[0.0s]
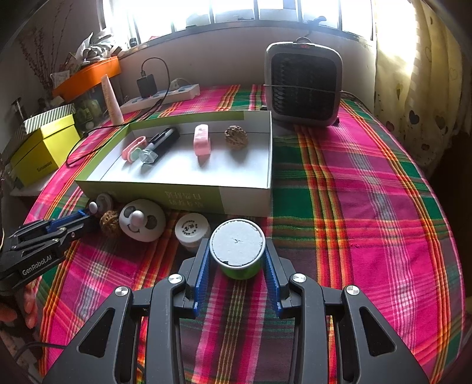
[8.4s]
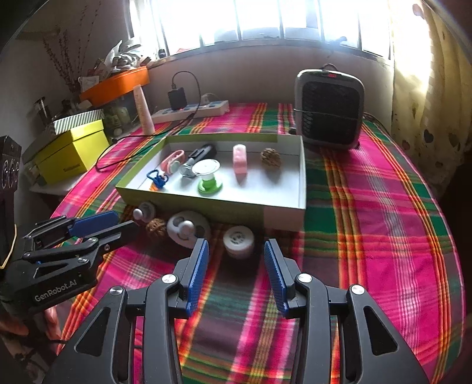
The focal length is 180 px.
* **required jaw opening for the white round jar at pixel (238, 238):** 1.1 inches
